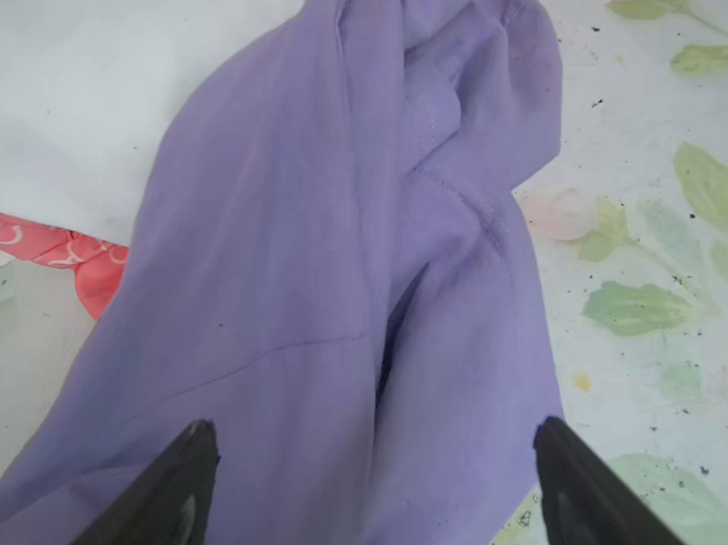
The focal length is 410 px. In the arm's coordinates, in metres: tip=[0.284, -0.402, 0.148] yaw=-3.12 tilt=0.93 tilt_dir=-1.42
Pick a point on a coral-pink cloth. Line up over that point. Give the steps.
Coral-pink cloth: pixel (54, 247)
Going straight down, the gripper lands at: (407, 437)
Error right in the picture ≈ -0.189 m
Error up in the picture ≈ 0.088 m
Picture right, in the arm's axes = (cos(yaw), sin(yaw)) = (cos(-3.12), sin(-3.12)) = (-1.000, -0.022)
Picture up, in the arm's axes = (-sin(yaw), cos(yaw)) = (0.022, -1.000)
Move = error right · picture right + error up · picture up = -0.189 · (-1.000, -0.022) + 0.088 · (0.022, -1.000) = (0.191, -0.084) m
Target = tip + move = (0.284, -0.402) + (0.191, -0.084) = (0.475, -0.486) m
Length of the move = √(0.191² + (-0.084)²) = 0.209 m
Already lined up (within 0.02 m)? 0.209 ≥ 0.02, so no
